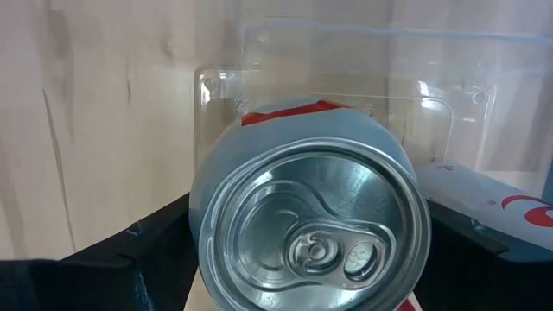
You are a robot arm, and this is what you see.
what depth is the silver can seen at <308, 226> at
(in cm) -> about 7.7 centimeters
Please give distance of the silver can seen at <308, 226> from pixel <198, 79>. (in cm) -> about 14.4 centimeters
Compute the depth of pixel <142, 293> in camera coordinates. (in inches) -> about 2.5 inches
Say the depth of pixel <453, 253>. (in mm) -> about 75 millimeters
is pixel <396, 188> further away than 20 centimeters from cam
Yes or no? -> no
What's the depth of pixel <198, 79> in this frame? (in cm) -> about 18.8 centimeters
